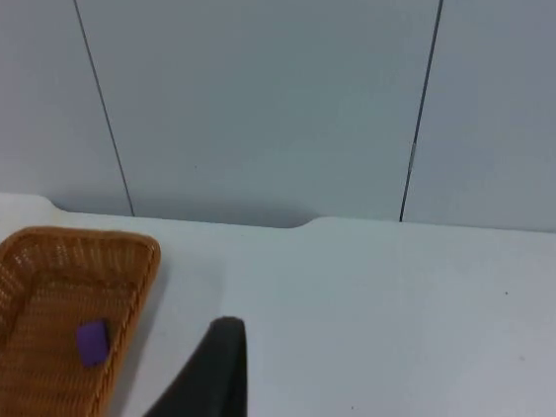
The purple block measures 3cm across.
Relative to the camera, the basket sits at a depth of 77cm.
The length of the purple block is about 5cm.
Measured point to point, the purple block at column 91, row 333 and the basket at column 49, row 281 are 13cm apart.
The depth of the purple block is 68cm.
